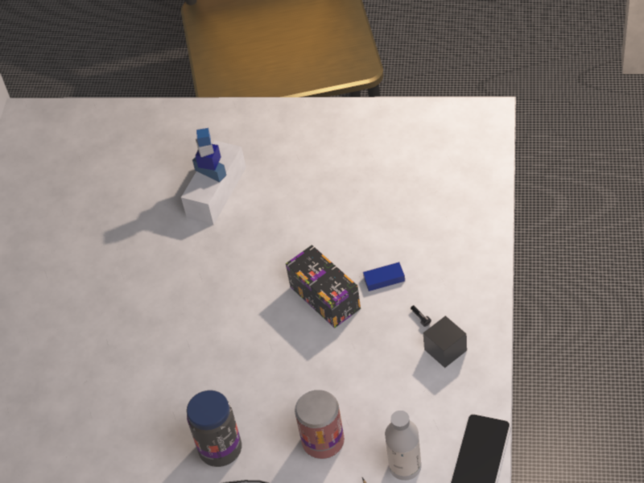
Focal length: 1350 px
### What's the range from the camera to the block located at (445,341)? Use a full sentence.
From the viewpoint of this photo, the block located at (445,341) is 2.36 m away.

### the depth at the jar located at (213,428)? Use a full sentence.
The depth of the jar located at (213,428) is 2.21 m.

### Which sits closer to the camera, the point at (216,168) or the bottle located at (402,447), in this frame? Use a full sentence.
Of the point at (216,168) and the bottle located at (402,447), nearest the camera position is the bottle located at (402,447).

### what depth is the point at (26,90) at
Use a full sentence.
From where the picture was taken, the point at (26,90) is about 3.88 m away.

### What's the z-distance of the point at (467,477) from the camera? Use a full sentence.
The point at (467,477) has a depth from the camera of 2.24 m.

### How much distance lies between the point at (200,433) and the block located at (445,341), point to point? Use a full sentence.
The distance of the point at (200,433) from the block located at (445,341) is about 0.46 m.

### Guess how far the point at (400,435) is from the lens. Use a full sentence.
Seen from the camera, the point at (400,435) lies at a depth of 2.16 m.

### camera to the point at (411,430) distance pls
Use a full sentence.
The estimated depth of the point at (411,430) from the camera is 2.17 m.

